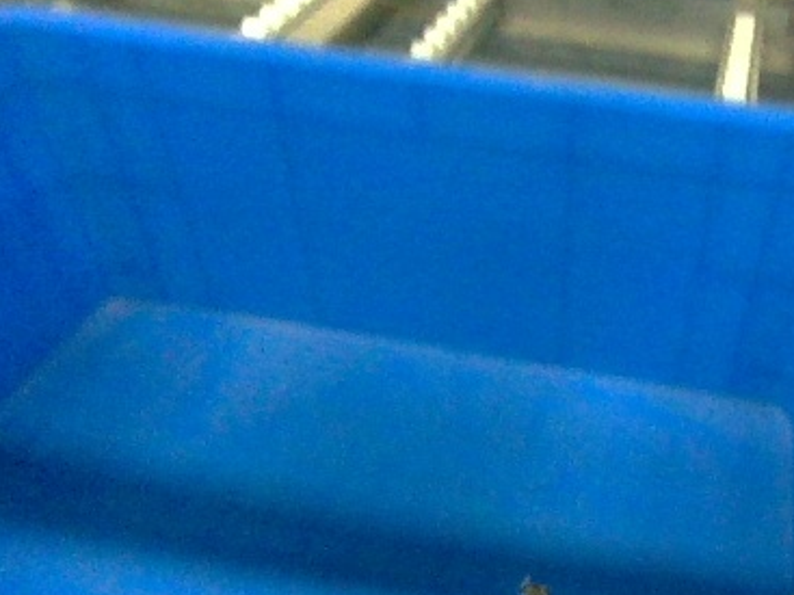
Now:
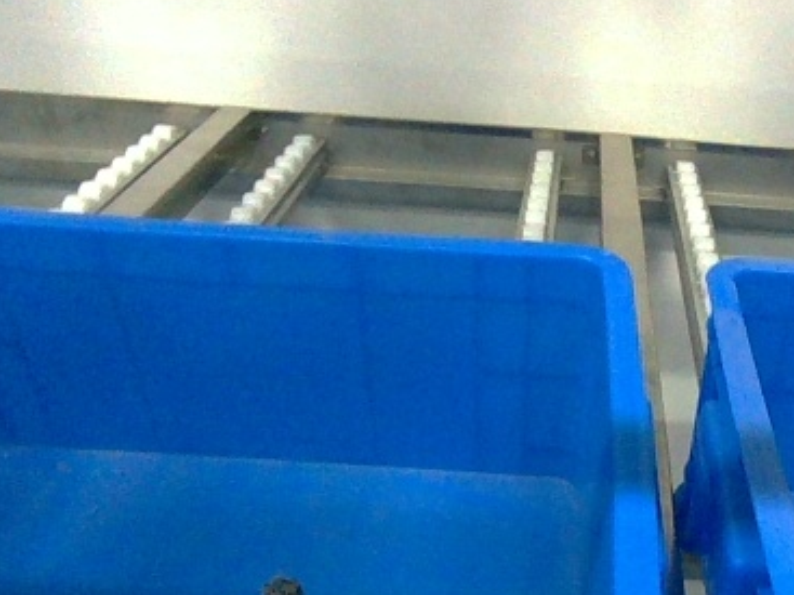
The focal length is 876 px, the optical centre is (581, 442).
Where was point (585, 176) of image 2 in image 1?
[789, 49]
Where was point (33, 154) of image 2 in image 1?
out of view
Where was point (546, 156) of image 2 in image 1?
[747, 22]
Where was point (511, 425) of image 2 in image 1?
[725, 337]
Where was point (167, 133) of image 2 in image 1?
out of view
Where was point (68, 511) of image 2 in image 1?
[220, 385]
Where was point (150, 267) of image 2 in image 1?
[328, 108]
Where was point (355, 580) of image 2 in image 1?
[531, 502]
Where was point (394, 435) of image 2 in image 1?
[584, 336]
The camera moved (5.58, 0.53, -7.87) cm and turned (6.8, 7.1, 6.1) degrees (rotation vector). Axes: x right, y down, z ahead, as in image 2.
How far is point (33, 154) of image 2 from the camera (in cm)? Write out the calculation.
Same point in image 1: out of view, so can't triangulate
Depth ≈ 102.0 cm
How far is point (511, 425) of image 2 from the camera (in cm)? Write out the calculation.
Same point in image 1: (725, 337)
Lens distortion: small
Corrected for the turn = (725, 337) rotated by (-6.8, -7.1, -6.1) degrees = (608, 433)
Parallax in x = 608 - 511 = 97 px
Pixels from centre = 608 - 581 = 27 px
Depth = (focal length * move right - pixels from centre * move ahead) / parallax = (876 * 5.58 - 27 * (-7.87)) / 97 = (4888.08 - (-212.49)) / 97 = 5100.57 / 97 = 52.6 cm
